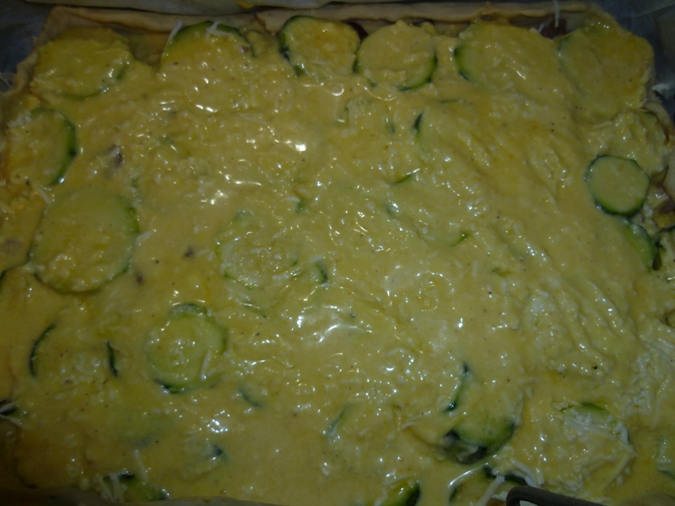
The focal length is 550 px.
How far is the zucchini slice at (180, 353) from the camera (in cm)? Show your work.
Opposite edges: (185, 303), (185, 390)
Physical span ≈ 4.6 cm
Apparent span = 390 - 303 = 87 px
Distance = focal length · physical span / apparent span = 550 · 4.6 / 87 = 29.1 cm
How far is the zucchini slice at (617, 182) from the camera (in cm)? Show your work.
Opposite edges: (586, 182), (649, 182)
Physical span ≈ 3.7 cm
Apparent span = 649 - 586 = 63 px
Distance = focal length · physical span / apparent span = 550 · 3.7 / 63 = 32.3 cm
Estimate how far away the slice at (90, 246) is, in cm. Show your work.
Opposite edges: (34, 237), (136, 237)
Physical span ≈ 5.7 cm
Apparent span = 136 - 34 = 102 px
Distance = focal length · physical span / apparent span = 550 · 5.7 / 102 = 30.7 cm
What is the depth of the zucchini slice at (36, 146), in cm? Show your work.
Opposite edges: (42, 108), (42, 185)
Physical span ≈ 4.6 cm
Apparent span = 185 - 108 = 77 px
Distance = focal length · physical span / apparent span = 550 · 4.6 / 77 = 32.9 cm
